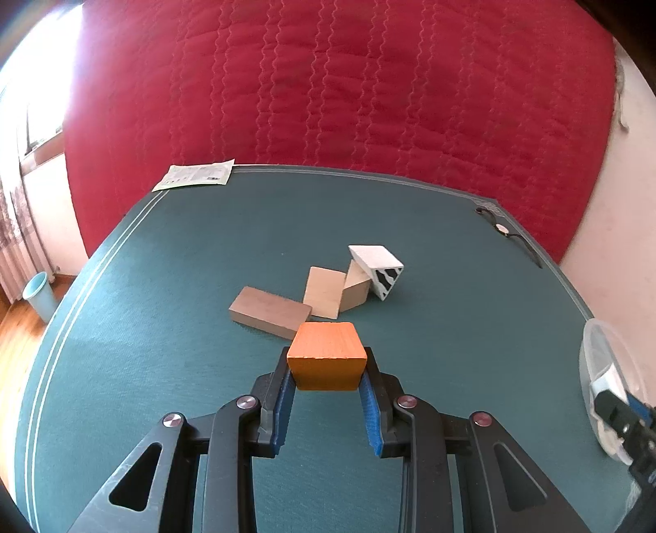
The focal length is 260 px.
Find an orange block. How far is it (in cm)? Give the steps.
Pixel: (326, 356)
Opposite edges: (287, 356), (366, 356)
Span in pixels = 366 − 287 = 79 px
True span ≈ 3.0 cm
Distance = focal length × true span / span in pixels = 260 × 3.0 / 79 = 9.9 cm
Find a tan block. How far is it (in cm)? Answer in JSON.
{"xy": [260, 310], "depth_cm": 18.7}
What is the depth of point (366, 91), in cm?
38.3
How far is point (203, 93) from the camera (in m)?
0.35
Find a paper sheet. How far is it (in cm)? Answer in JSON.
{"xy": [217, 173], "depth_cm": 39.3}
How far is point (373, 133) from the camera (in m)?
0.44
